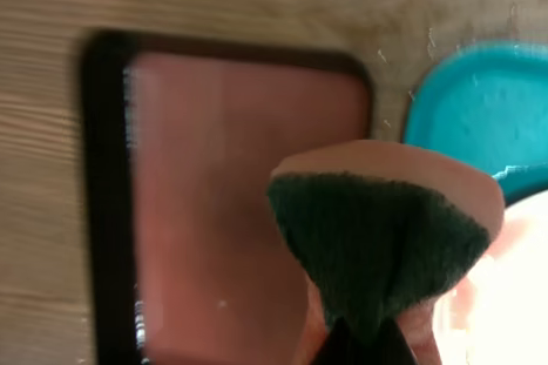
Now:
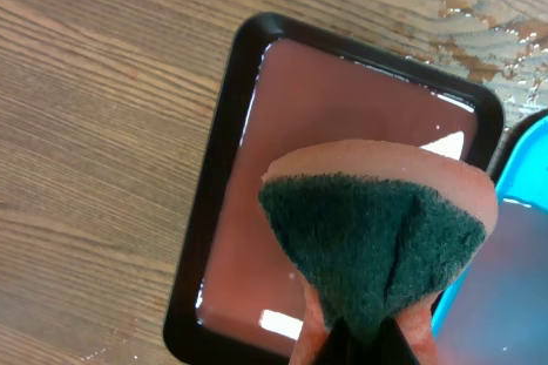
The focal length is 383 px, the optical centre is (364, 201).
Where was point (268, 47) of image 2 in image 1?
[127, 63]
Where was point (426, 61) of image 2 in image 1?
[297, 38]
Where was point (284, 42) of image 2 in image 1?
[143, 55]
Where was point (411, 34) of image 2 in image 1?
[273, 12]
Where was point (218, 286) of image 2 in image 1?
[156, 323]
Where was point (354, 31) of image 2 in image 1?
[214, 25]
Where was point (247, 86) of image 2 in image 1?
[121, 112]
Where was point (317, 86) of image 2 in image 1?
[191, 95]
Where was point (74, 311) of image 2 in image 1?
out of view
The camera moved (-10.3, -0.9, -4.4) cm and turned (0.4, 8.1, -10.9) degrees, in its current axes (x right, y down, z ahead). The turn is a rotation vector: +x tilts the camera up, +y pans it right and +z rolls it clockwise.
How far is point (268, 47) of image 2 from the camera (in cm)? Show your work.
In image 1: (127, 63)
Lens distortion: small
Without the rotation = (127, 63) rotated by (-0.4, -8.1, 10.9) degrees = (80, 0)
Shift in x = 80 - 268 = -188 px
Pixels from centre = 80 - 364 = -284 px
Depth = (focal length * move right - pixels from centre * move ahead) / shift = (383 * (-10.3) - (-284) * (-4.4)) / (-188) = (-3944.9 - 1249.6) / (-188) = -5194.5 / (-188) = 27.6 cm
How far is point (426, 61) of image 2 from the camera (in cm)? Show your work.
In image 1: (297, 38)
Lens distortion: small
Without the rotation = (297, 38) rotated by (-0.4, -8.1, 10.9) degrees = (273, 21)
Shift in x = 273 - 426 = -153 px
Pixels from centre = 273 - 364 = -91 px
Depth = (focal length * move right - pixels from centre * move ahead) / shift = (383 * (-10.3) - (-91) * (-4.4)) / (-153) = (-3944.9 - 400.4) / (-153) = -4345.3 / (-153) = 28.4 cm
